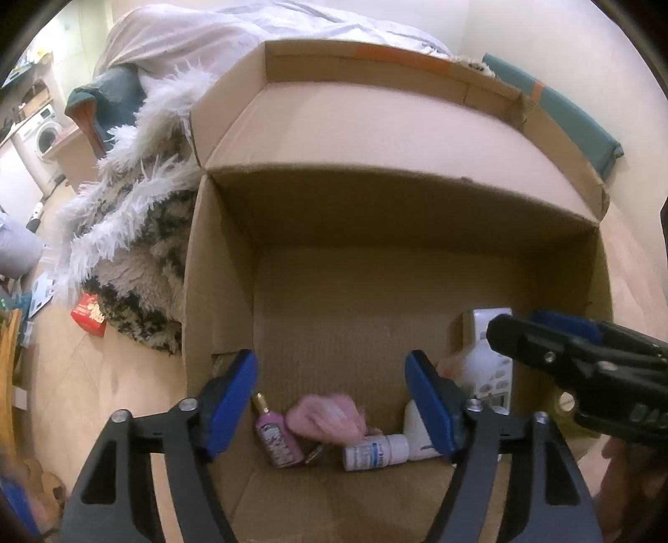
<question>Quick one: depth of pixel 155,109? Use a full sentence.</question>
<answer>Looking through the camera, pixel 155,109 is about 12.5 centimeters away.</answer>
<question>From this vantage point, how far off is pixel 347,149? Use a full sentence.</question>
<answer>Seen from the camera, pixel 347,149 lies at a depth of 10.8 centimeters.</answer>
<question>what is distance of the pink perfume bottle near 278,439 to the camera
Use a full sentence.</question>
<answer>The pink perfume bottle near 278,439 lies at roughly 15.6 centimeters from the camera.</answer>
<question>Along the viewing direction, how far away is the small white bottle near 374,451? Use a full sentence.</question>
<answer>The depth of the small white bottle near 374,451 is 15.0 centimeters.</answer>
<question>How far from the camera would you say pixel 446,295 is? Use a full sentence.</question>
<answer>The distance from the camera to pixel 446,295 is 20.0 centimeters.</answer>
